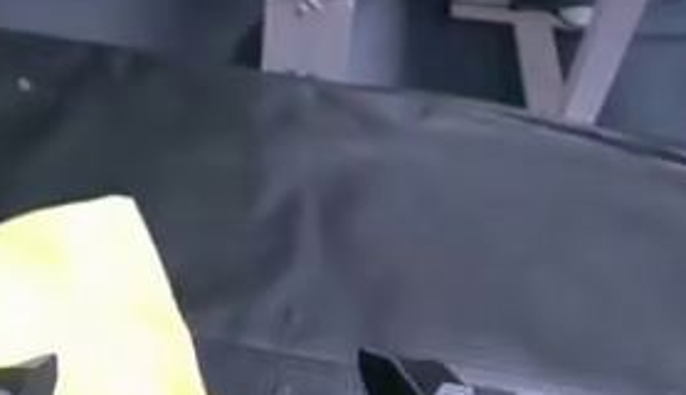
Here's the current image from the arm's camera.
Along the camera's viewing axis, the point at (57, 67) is 35.4 cm out.
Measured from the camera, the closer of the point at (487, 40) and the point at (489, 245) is the point at (489, 245).
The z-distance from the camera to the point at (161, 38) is 174.7 cm.
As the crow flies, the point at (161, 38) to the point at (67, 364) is 158.5 cm.
